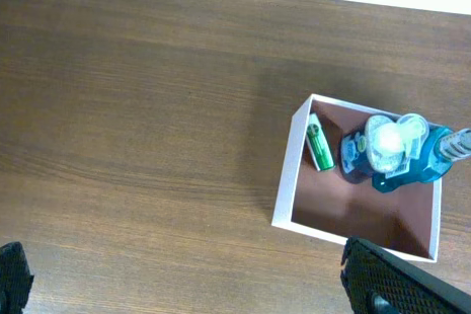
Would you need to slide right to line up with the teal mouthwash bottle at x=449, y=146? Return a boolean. true
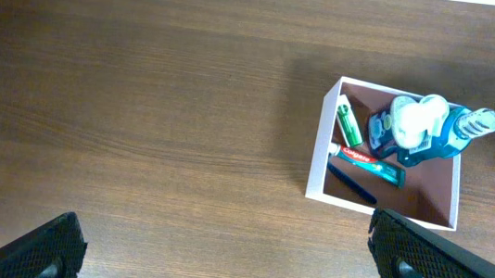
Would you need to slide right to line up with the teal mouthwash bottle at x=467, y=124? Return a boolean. true
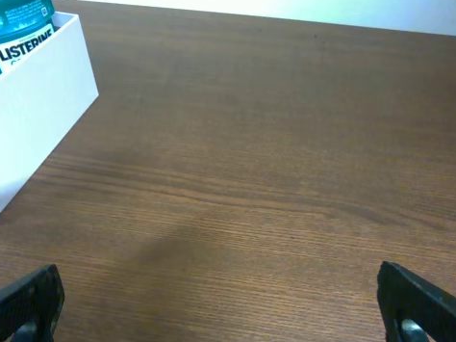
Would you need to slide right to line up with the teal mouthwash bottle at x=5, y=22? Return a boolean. false
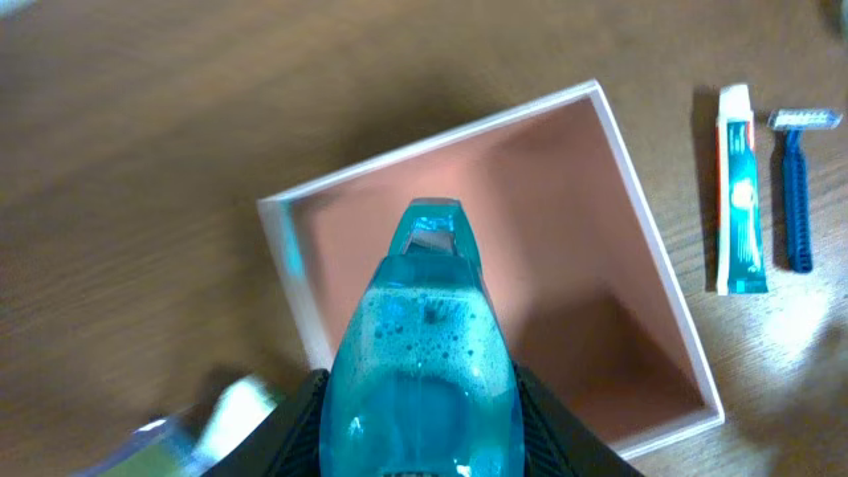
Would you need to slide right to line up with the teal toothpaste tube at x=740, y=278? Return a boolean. true
